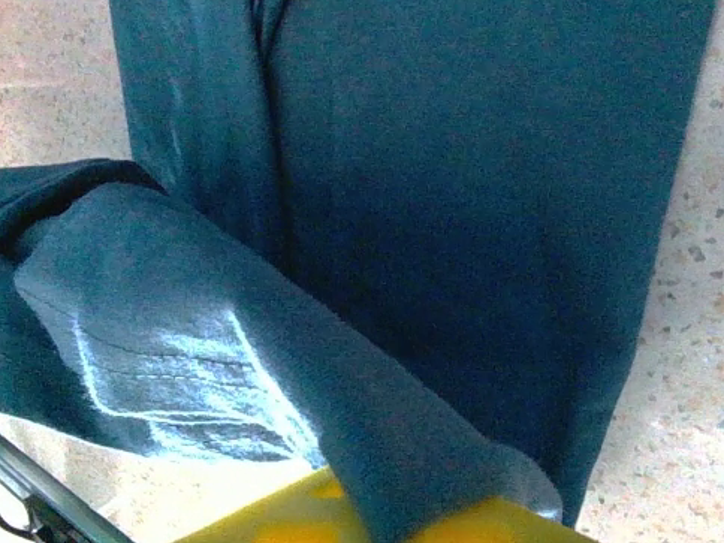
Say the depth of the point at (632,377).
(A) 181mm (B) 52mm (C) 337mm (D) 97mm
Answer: A
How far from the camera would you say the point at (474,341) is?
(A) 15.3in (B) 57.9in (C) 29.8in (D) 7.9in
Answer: D
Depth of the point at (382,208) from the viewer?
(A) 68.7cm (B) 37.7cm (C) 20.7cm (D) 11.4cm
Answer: C
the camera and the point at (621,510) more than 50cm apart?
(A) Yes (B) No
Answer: B
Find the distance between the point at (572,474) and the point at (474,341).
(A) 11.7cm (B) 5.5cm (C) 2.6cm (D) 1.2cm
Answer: B
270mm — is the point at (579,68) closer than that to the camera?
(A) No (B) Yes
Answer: B
